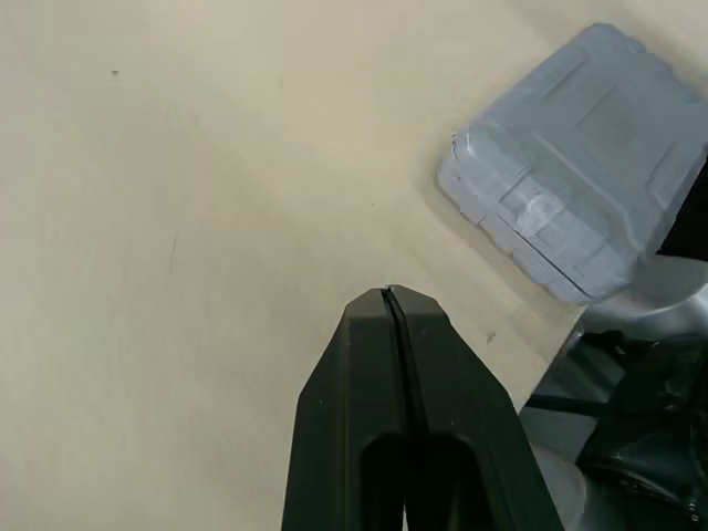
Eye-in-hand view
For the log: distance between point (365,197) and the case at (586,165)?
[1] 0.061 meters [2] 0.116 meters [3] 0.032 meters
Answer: 2
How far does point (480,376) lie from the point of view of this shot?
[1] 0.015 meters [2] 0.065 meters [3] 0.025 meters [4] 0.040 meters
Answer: 2
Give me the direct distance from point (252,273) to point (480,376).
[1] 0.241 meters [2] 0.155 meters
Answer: 2
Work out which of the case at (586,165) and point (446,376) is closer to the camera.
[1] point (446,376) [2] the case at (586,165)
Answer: 1
